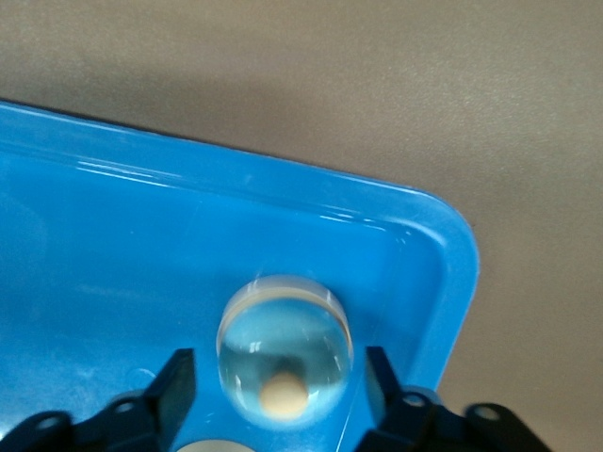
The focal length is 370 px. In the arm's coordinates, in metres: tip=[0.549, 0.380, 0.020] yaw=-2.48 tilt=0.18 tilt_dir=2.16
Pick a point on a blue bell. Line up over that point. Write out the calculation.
Blue bell: pixel (285, 354)
Where the gripper would land: (279, 360)
Error right in the picture ≈ 0.003 m
Error up in the picture ≈ 0.013 m
Picture right, in the arm's axes = (cos(yaw), sin(yaw)) = (cos(-2.48), sin(-2.48)) = (-0.789, -0.614)
Picture up, in the arm's axes = (-sin(yaw), cos(yaw)) = (0.614, -0.789)
Move = error right * picture right + error up * picture up = 0.003 * (-0.789, -0.614) + 0.013 * (0.614, -0.789) = (0.006, -0.012) m
Goal = tip + move = (0.549, 0.380) + (0.006, -0.012) = (0.555, 0.368) m
Length of the move = sqrt(0.006^2 + (-0.012)^2) = 0.013 m
Already lined up (within 0.02 m)? 0.013 < 0.02, so yes
